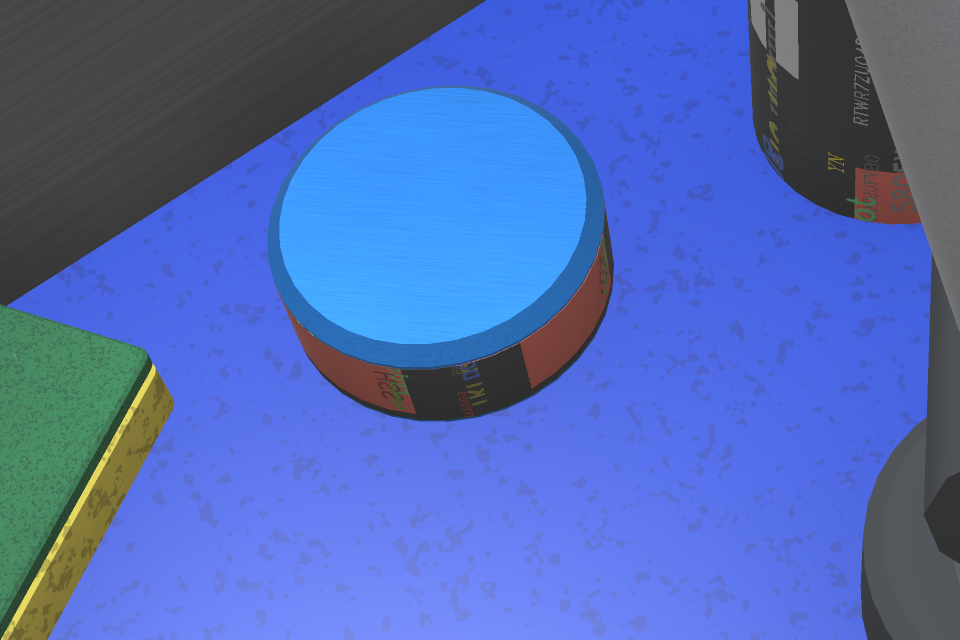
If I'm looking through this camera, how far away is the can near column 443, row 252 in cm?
47.2cm
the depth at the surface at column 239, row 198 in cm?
53.4cm
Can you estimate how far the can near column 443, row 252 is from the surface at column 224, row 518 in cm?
8.6cm
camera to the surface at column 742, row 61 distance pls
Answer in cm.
53.3cm
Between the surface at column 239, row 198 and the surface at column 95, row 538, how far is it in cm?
10.8cm
